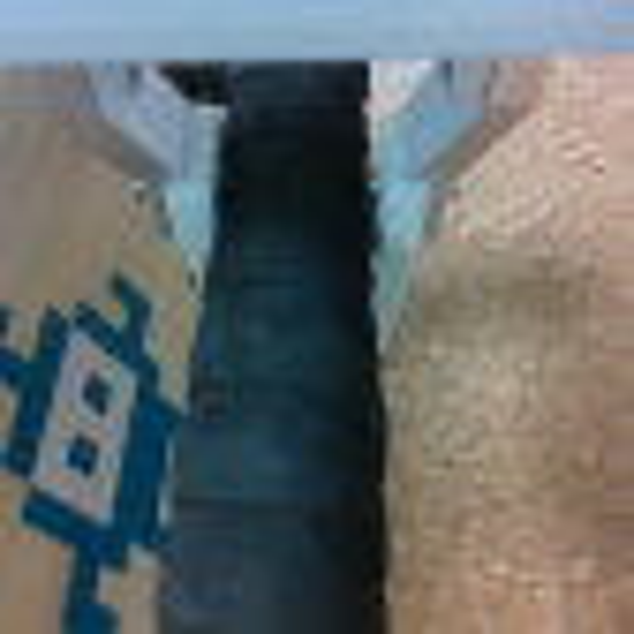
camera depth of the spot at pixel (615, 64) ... 331 millimeters
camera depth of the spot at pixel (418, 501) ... 261 millimeters
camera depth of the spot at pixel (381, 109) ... 352 millimeters
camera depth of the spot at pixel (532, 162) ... 320 millimeters
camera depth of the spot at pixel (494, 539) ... 243 millimeters
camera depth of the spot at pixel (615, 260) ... 279 millimeters
